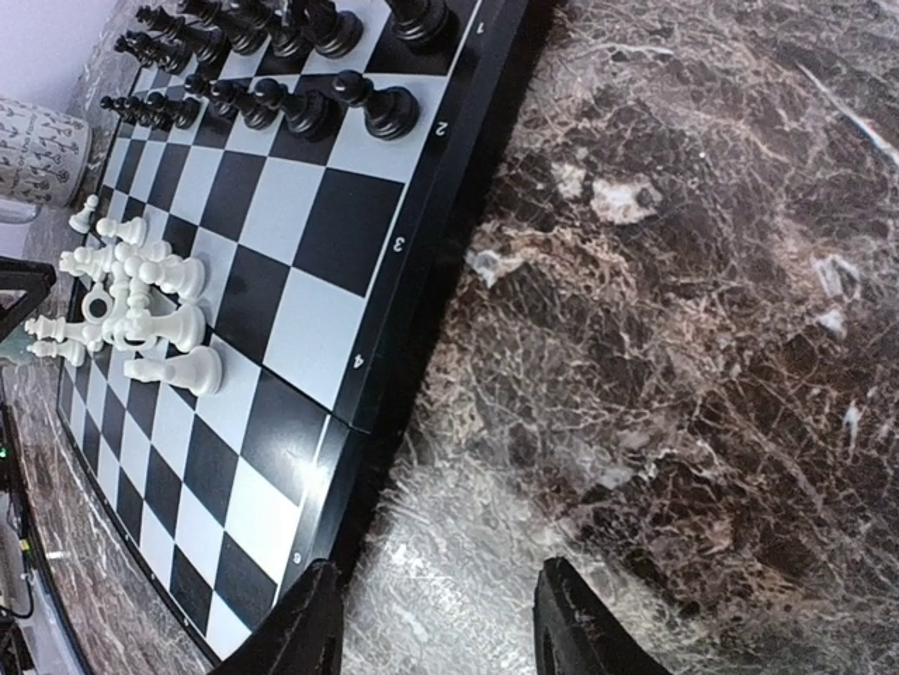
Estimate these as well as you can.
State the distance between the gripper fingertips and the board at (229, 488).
9 centimetres, roughly.

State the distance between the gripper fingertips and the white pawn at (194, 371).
11 centimetres, roughly.

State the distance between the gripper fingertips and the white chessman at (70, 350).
27 centimetres, roughly.

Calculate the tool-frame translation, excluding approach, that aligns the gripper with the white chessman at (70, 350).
Move the gripper 23 centimetres left and 2 centimetres down.

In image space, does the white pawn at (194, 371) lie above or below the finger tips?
In the 2D image, the white pawn at (194, 371) is above the finger tips.

